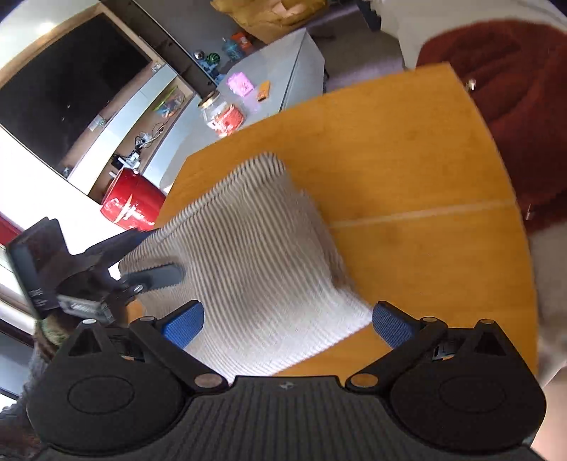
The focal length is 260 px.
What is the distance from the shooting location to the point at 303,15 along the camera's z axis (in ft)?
5.178

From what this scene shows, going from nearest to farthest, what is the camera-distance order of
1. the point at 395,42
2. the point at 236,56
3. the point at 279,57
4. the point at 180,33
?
the point at 279,57
the point at 395,42
the point at 180,33
the point at 236,56

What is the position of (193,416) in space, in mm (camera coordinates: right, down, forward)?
(-19, 35, 43)

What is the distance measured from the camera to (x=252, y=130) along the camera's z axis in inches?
18.44

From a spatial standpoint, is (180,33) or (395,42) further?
(180,33)

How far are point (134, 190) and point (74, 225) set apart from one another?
106.8 centimetres

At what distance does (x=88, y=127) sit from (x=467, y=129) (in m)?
2.546

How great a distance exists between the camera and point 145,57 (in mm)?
2041

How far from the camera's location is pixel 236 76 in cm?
90.2

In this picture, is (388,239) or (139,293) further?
(388,239)

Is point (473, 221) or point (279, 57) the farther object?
point (279, 57)

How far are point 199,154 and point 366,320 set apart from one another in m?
0.525

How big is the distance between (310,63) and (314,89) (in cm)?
21.0

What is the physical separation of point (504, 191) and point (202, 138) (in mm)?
1021

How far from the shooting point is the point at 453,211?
0.634 ft

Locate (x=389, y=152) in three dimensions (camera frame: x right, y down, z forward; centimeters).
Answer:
(11.3, -9.7, 26.2)

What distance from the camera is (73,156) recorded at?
1.561 m

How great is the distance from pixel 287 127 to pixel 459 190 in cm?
29.1

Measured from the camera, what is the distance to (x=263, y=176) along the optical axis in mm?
194

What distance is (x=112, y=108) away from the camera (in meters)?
1.855

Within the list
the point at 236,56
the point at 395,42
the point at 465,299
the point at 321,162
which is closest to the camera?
the point at 465,299

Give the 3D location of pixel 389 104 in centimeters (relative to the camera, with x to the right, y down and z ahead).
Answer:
(13.7, -18.2, 30.0)

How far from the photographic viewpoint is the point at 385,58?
4.315 ft
